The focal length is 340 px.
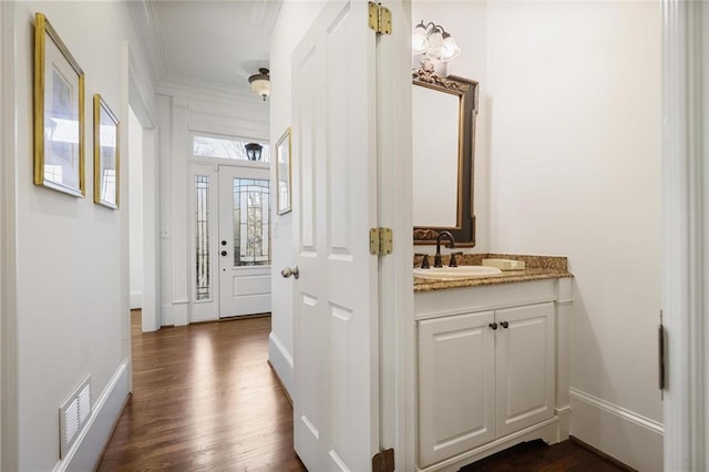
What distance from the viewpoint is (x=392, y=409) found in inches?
47.6

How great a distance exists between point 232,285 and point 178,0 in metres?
3.18

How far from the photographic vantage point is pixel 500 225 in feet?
7.55

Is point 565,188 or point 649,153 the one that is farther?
point 565,188

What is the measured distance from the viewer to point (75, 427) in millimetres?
1442

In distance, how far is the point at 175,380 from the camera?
8.66ft

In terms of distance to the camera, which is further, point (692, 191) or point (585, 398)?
point (585, 398)

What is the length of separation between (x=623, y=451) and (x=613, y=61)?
192cm

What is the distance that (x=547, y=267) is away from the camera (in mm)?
2018

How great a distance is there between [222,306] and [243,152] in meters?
2.11

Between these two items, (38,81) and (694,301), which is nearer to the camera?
(694,301)

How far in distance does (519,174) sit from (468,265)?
66cm

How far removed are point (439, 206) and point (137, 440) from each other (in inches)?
86.7

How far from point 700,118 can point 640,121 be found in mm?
1535

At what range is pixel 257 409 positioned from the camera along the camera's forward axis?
2.19 metres

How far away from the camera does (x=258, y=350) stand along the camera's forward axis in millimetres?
3340

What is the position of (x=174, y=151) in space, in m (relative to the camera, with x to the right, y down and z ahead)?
(-2.20, -1.04, 4.15)

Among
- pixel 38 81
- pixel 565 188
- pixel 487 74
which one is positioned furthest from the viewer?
pixel 487 74

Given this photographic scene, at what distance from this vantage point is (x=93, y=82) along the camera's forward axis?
175 centimetres

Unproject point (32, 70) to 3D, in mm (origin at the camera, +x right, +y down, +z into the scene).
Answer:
(-1066, -548, 1123)

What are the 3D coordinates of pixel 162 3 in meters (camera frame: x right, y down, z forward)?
(-1.54, -1.86, 2.72)

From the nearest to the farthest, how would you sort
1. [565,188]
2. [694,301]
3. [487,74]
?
[694,301], [565,188], [487,74]

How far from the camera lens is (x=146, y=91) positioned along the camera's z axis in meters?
3.32
